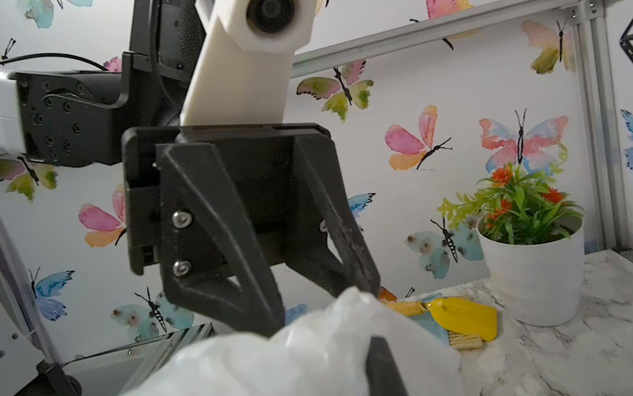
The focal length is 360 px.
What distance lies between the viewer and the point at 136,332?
72.6cm

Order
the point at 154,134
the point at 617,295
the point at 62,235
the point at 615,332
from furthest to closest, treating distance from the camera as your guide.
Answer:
1. the point at 62,235
2. the point at 617,295
3. the point at 615,332
4. the point at 154,134

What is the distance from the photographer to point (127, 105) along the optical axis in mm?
216

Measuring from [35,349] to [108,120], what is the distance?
1.019ft

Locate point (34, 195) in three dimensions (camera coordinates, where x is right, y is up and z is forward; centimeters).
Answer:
(-48.2, 1.0, 66.6)

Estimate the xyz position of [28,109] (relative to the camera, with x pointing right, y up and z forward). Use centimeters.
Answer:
(-16.9, 5.0, 22.3)

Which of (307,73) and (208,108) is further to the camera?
(307,73)

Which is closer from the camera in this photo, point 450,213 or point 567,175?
point 450,213

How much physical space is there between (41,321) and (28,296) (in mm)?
51

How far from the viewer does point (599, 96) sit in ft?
1.70

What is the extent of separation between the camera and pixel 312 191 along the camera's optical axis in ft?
0.48

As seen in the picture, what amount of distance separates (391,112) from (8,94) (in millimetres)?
492

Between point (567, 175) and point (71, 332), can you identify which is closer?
point (567, 175)

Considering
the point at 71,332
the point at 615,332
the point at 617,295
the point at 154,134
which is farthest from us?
the point at 71,332

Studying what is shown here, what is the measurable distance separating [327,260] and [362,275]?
0.116 feet

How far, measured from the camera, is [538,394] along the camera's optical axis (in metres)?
0.38

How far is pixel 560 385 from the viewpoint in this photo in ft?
1.25

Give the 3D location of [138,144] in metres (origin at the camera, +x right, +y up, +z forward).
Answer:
(-0.067, 0.020, 0.141)

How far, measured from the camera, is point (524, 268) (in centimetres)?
42.6

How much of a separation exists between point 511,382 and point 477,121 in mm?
360

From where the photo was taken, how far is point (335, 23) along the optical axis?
0.57 metres

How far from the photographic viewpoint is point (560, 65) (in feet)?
1.76

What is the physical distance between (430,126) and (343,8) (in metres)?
0.23
